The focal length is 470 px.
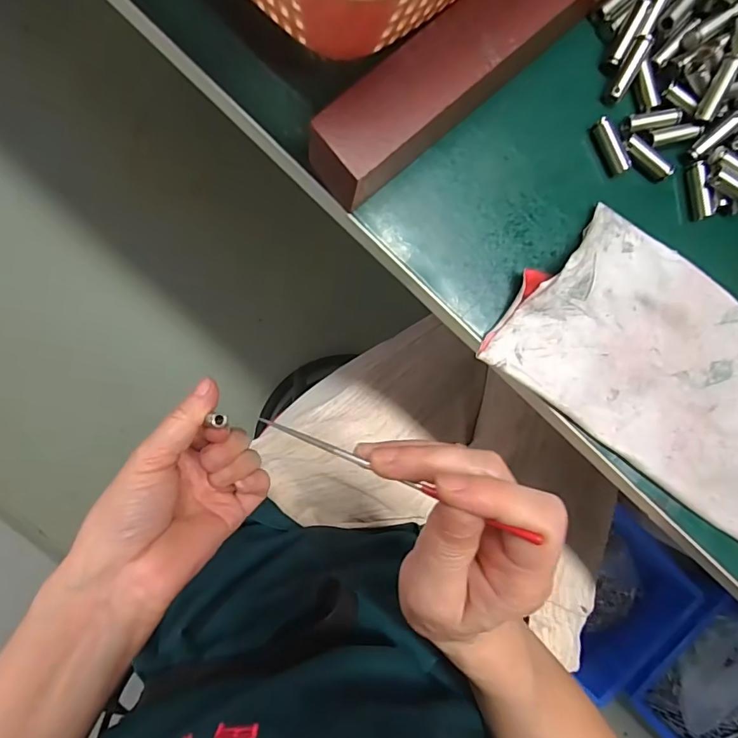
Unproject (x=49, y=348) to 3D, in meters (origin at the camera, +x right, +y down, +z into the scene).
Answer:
(-0.700, -0.045, 1.034)

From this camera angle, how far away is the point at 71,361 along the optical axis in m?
1.054

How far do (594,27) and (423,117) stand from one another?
0.366ft

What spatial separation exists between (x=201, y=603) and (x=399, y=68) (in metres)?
0.314

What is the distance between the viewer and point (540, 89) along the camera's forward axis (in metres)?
0.208

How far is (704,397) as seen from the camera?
0.210 m

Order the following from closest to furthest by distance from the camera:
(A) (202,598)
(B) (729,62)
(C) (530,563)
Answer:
(C) (530,563) → (B) (729,62) → (A) (202,598)

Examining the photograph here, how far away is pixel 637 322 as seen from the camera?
20.7cm

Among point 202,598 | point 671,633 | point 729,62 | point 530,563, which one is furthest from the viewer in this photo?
point 671,633

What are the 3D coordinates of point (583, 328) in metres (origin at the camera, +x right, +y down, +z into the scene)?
(0.094, -0.018, 0.206)

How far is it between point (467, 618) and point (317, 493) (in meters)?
0.184

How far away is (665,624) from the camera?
0.944 metres

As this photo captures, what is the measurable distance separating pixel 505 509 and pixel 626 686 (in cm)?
107.9

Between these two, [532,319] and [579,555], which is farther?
[579,555]

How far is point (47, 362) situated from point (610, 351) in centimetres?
115.4

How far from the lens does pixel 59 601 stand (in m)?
0.211

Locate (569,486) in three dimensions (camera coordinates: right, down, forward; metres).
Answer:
(0.152, 0.089, 0.357)

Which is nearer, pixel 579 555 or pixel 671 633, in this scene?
pixel 579 555

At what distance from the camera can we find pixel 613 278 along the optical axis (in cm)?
19.7

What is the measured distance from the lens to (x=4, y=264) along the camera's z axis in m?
0.976

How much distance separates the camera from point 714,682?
92.9cm

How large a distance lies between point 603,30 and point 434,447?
0.195 metres

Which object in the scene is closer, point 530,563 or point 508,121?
point 530,563
